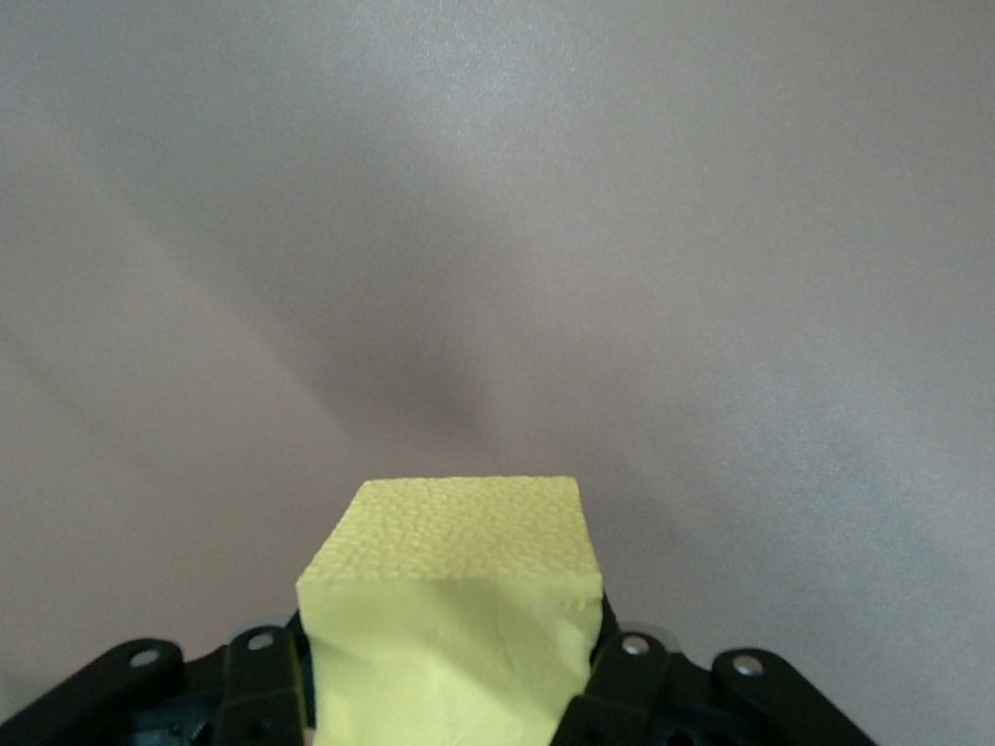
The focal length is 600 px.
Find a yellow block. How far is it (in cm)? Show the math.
Pixel: (451, 591)
Endpoints: (300, 611), (600, 611)
Size in the image = 600 - 300 = 300 px
Actual size: about 5.9 cm
Distance from the camera = focal length * actual size / size in the image = 600 * 5.9 / 300 = 11.8 cm
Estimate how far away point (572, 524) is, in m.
0.14
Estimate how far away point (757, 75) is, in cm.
22.5
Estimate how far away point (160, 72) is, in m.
0.26
